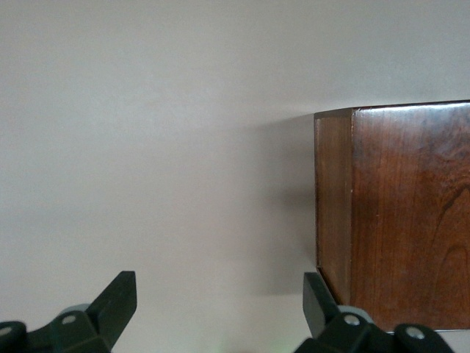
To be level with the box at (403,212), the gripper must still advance 0.24 metres.
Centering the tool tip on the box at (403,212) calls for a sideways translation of 0.25 metres to the right.
